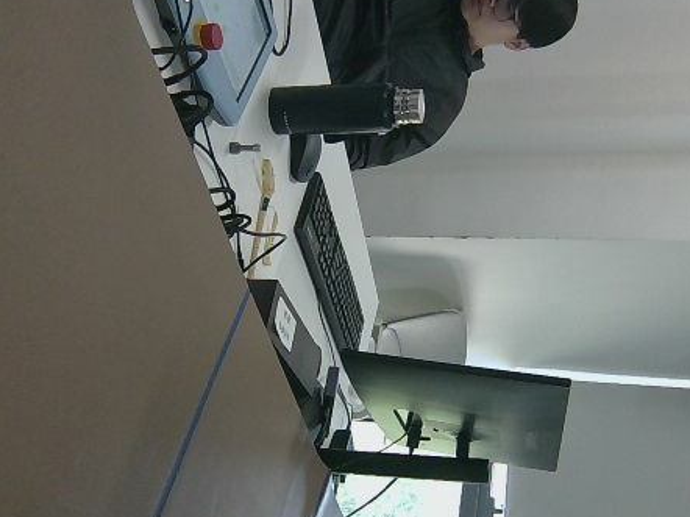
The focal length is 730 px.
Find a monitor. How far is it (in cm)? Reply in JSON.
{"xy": [478, 413], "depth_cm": 110.4}
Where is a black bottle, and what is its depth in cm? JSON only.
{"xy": [353, 108], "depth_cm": 104.9}
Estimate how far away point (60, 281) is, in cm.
48.2
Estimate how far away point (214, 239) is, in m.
0.701
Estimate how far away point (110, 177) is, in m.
0.531
